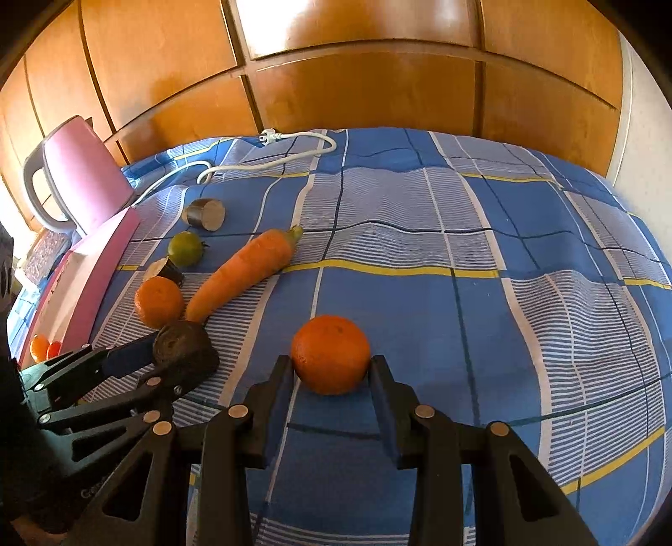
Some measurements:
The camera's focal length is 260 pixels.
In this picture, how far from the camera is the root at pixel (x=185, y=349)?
13.1 cm

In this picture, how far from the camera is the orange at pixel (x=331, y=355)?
10.9 cm

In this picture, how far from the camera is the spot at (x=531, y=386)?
9.6 cm

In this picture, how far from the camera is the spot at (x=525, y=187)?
21.8 cm

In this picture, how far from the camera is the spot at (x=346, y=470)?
9.7 cm

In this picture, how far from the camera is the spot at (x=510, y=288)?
14.7 cm

